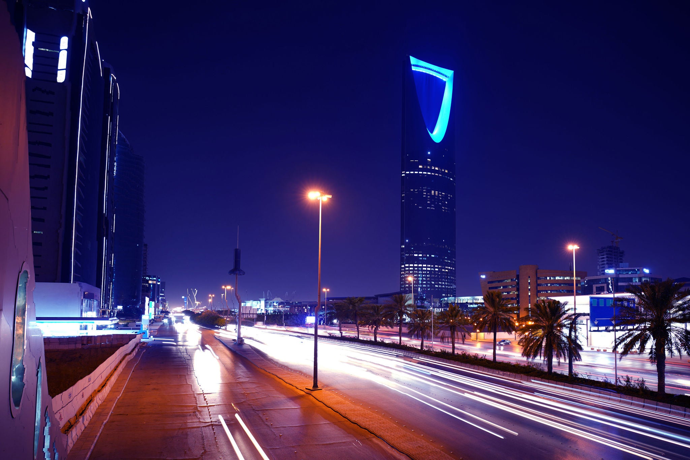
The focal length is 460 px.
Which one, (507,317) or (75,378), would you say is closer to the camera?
(75,378)

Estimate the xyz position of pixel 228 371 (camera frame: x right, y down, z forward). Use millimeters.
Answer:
(-7897, 9628, 31562)

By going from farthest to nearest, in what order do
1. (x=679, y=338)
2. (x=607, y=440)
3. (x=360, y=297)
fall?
(x=360, y=297), (x=679, y=338), (x=607, y=440)

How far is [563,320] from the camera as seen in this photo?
1211 inches

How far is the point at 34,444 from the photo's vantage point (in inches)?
255

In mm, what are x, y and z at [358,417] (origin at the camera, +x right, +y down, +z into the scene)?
(528, 7257, 17938)

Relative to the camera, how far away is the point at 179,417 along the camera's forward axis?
18.2m

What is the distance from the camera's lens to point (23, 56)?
6.29 m

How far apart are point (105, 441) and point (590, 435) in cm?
1604

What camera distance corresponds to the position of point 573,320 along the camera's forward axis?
3022 centimetres

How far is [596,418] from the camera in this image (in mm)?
18750

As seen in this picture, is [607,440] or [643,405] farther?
[643,405]

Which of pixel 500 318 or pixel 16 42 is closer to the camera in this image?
pixel 16 42

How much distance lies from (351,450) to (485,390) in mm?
13221

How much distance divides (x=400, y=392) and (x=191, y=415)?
10.6m

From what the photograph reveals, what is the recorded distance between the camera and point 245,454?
13.7m

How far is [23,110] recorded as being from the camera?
610 centimetres

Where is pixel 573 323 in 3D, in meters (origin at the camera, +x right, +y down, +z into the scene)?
(14.90, 6.10, 30.23)

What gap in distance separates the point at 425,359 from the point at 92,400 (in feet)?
92.7

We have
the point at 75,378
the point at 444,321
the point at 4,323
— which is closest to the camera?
the point at 4,323

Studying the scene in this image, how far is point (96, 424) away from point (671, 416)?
76.0 ft

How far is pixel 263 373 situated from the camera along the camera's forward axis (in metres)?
30.9

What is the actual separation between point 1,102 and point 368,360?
3721 cm
